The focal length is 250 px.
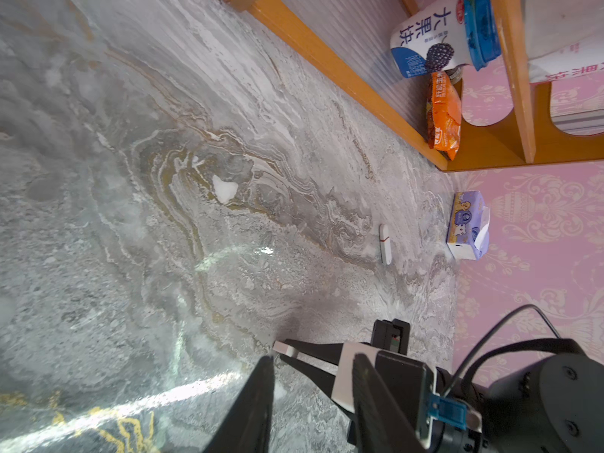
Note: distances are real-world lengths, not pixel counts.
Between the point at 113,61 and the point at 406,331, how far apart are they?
26.1 cm

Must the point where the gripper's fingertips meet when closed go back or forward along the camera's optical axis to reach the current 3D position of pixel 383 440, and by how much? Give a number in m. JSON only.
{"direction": "back", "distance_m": 0.037}

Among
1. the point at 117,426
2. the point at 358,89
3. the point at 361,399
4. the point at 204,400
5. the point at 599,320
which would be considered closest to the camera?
the point at 361,399

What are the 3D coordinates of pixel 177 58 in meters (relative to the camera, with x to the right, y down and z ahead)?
(-0.081, -0.103, 0.168)

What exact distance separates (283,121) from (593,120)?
0.77 metres

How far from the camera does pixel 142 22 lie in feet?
0.50

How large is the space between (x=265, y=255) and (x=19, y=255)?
0.14 metres

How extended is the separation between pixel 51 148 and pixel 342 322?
0.29 m

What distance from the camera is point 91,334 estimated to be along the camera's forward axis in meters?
0.15

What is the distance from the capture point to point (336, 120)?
0.935 feet

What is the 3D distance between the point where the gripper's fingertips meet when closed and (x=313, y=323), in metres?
0.18

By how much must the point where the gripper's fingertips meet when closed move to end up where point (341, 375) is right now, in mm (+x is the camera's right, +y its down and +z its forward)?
(17, 28, 45)

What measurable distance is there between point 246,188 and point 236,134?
40 millimetres

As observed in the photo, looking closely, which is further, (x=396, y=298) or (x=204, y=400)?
(x=396, y=298)

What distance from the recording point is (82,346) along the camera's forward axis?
0.14 meters

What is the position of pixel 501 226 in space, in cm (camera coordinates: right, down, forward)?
(56.9, 0.0, 69.6)

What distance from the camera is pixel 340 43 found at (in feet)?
0.90

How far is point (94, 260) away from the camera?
0.476 feet

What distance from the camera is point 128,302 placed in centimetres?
15.7

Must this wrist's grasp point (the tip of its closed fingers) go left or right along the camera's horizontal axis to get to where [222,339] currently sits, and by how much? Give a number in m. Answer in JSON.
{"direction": "left", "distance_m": 0.066}

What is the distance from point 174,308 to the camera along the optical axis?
175 millimetres

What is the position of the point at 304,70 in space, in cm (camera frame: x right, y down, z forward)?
(0.3, -14.4, 24.7)

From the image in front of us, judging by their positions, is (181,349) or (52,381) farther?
(181,349)

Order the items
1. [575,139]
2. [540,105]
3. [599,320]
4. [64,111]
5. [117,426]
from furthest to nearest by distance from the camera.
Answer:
[599,320]
[540,105]
[575,139]
[117,426]
[64,111]

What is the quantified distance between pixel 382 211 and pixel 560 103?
0.58m

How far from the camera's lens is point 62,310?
0.451 feet
